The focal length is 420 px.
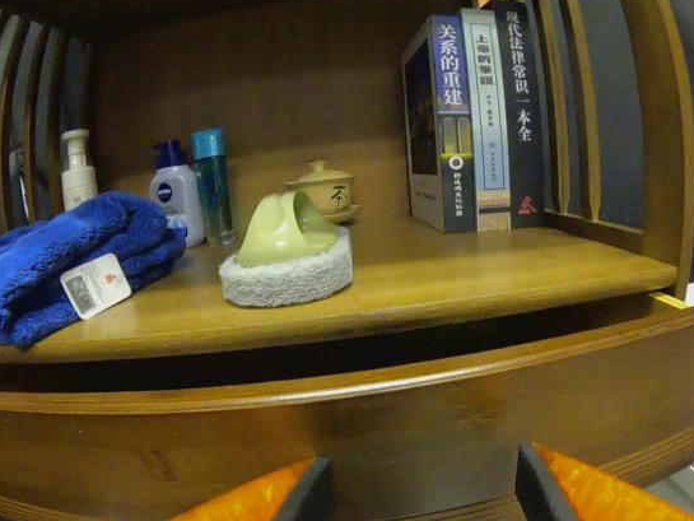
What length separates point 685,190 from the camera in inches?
7.31

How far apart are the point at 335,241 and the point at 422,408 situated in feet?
0.459

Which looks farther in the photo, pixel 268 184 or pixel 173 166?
pixel 268 184

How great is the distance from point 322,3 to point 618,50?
0.770 m

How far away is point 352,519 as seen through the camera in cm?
14.3

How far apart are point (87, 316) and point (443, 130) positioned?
332mm

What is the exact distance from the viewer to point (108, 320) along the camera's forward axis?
0.729ft

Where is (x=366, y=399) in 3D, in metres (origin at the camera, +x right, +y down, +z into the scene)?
(0.005, 0.051, 0.128)

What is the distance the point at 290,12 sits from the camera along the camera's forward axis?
48.2 cm

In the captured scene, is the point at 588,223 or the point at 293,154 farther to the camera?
the point at 293,154

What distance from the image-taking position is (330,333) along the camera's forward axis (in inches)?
7.60

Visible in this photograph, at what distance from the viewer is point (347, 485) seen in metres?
0.138

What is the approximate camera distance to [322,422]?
0.130 m

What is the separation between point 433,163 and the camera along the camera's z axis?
15.41 inches

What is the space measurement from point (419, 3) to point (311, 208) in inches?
18.15

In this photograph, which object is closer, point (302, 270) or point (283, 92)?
point (302, 270)

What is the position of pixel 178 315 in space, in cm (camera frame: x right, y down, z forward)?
(-9.6, 3.3, 22.0)
